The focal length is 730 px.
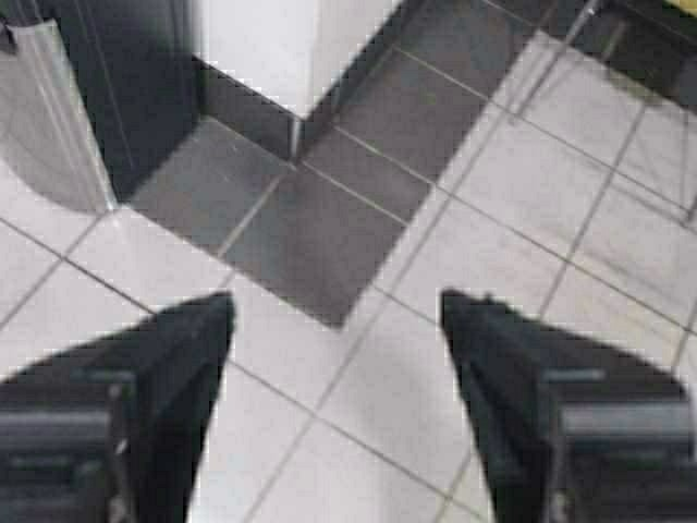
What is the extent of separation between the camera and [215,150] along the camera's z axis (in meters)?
1.50

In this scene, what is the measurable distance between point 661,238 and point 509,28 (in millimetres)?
609

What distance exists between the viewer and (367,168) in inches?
60.01

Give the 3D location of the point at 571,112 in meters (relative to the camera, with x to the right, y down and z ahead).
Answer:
(0.499, -0.384, 1.644)

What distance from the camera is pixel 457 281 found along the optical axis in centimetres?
147.8

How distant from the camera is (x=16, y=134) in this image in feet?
3.98

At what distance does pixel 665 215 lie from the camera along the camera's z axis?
157.3 cm

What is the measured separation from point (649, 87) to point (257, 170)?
949 millimetres

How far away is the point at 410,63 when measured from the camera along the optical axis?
1.64 meters

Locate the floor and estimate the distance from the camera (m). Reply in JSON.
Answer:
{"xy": [382, 360], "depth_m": 1.394}

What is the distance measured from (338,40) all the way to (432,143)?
37.4 centimetres

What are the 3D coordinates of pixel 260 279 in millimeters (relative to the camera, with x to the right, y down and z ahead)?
(-178, -4, 1413)

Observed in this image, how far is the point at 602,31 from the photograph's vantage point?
1.75 meters

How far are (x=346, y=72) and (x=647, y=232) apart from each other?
0.73m

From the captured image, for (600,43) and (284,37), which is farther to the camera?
(600,43)

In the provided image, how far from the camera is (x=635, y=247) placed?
60.76 inches
